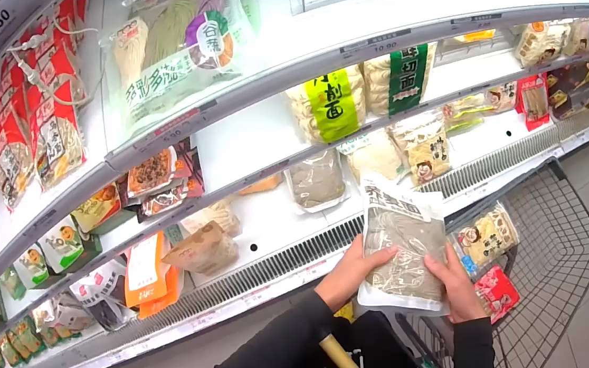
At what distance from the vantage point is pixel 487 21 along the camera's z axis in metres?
0.378

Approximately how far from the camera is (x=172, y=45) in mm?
363

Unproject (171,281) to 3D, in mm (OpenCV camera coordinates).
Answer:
(-364, 262, 854)

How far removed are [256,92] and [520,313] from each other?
987 millimetres

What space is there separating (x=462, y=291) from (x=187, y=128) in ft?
1.455

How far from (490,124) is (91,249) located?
128.2 cm

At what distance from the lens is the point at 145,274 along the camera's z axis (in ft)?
2.844

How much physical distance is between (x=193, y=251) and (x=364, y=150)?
0.562 meters

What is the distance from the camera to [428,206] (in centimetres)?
55.6

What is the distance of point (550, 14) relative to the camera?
37.5cm

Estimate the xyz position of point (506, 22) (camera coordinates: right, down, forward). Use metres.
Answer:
(0.315, -0.272, 0.390)

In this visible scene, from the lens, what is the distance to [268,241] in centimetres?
99.4

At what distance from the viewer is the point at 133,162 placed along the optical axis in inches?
15.86

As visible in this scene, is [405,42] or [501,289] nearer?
[405,42]

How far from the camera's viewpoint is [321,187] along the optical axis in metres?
0.963

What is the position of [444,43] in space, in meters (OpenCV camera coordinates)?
(0.315, -0.326, 0.623)

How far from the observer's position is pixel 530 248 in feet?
2.902

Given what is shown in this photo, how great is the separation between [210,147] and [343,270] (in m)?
0.400

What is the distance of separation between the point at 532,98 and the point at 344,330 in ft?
3.413
